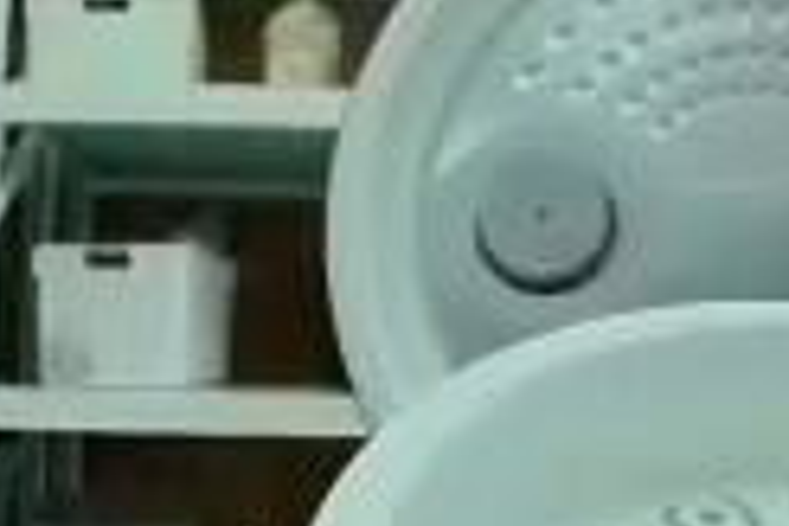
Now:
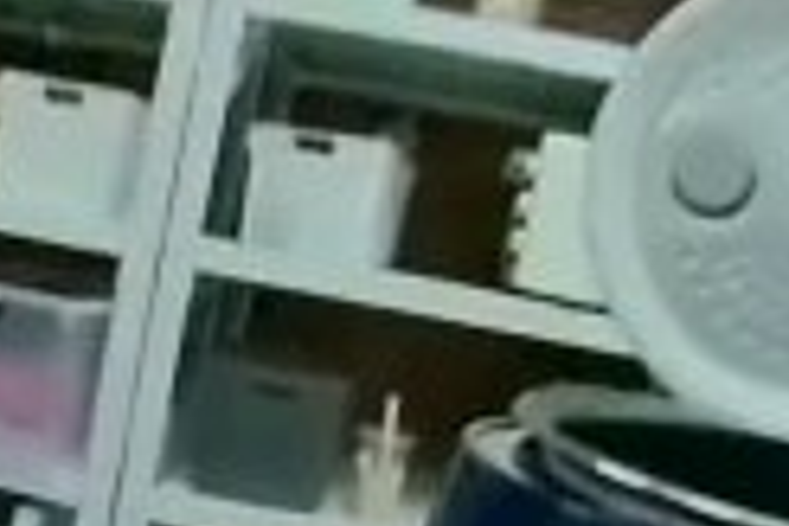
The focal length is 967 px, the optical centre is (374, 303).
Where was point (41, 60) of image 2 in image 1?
out of view
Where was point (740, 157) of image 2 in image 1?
[577, 183]
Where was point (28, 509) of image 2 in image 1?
out of view
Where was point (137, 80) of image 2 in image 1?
out of view
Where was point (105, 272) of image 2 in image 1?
out of view
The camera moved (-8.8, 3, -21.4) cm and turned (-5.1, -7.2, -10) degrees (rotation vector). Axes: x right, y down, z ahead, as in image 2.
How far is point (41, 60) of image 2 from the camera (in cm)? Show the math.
In image 1: out of view, so can't triangulate
Depth ≈ 208.2 cm
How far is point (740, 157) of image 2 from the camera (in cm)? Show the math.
In image 1: (577, 183)
Lens distortion: too large to triangulate
Depth ≈ 49.3 cm
